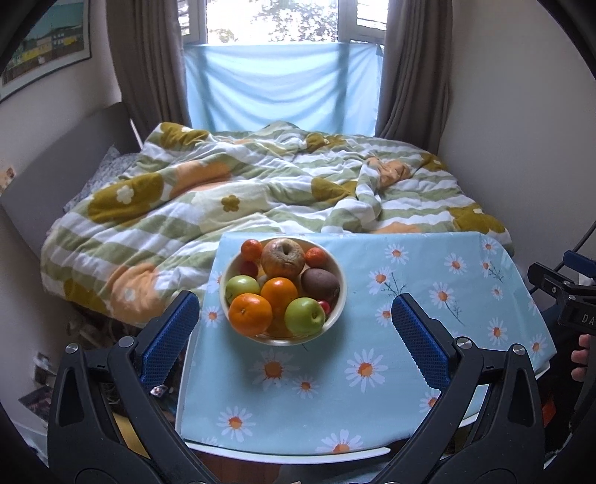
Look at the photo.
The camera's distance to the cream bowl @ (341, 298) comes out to 33.3 cm.
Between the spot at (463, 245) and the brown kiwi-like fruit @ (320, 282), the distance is 38.2 cm.
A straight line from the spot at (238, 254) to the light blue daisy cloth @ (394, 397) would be 34.4 cm long.
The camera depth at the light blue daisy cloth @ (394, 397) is 24.0 cm.
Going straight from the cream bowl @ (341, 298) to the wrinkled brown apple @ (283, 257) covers 10.8 cm.
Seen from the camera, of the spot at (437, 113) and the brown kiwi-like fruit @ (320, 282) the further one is the spot at (437, 113).
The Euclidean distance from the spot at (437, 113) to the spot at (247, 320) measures 156.9 cm.
